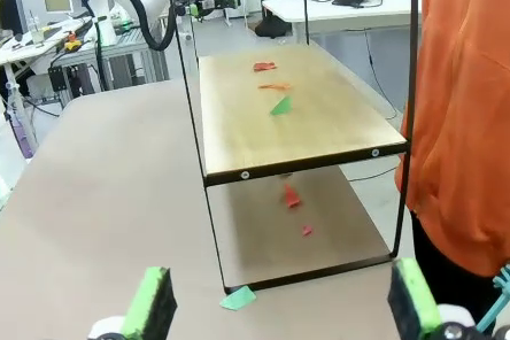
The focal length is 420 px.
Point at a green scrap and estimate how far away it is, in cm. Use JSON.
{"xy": [241, 298], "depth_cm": 44.9}
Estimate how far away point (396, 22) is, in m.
1.48
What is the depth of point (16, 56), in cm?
213.8
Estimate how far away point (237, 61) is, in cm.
66.4
